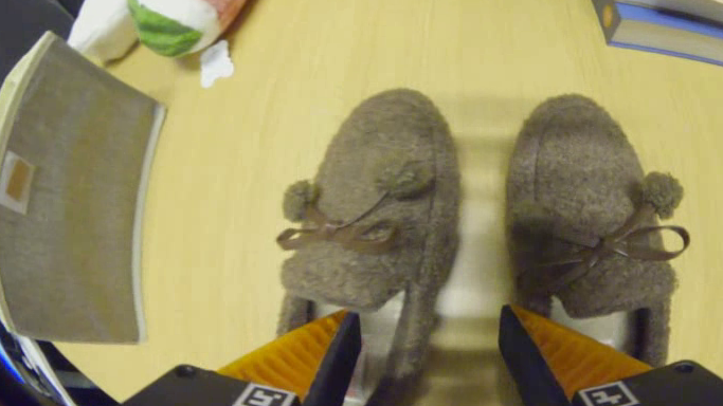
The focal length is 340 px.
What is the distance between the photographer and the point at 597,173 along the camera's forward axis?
0.12 meters

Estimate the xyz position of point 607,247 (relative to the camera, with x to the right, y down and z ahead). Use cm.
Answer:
(8.9, 2.2, 10.2)

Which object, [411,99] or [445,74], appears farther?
[445,74]

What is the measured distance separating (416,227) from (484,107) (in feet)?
0.39

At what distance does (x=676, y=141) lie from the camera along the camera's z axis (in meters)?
0.16

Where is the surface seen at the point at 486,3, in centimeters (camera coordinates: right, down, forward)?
(10.1, -19.9, 23.4)

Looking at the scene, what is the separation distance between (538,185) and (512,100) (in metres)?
0.10

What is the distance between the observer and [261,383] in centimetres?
9.1

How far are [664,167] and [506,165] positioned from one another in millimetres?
115

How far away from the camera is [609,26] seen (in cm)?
18.0

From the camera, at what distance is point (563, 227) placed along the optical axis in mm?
117

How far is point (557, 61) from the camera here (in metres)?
0.20

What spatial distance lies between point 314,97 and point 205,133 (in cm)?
10.7

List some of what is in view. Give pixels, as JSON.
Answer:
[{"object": "storage box", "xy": [68, 200]}]

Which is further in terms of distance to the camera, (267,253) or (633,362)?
(267,253)

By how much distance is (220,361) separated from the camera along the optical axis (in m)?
0.22

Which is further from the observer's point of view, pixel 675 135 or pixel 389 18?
pixel 389 18

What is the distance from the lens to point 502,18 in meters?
0.23
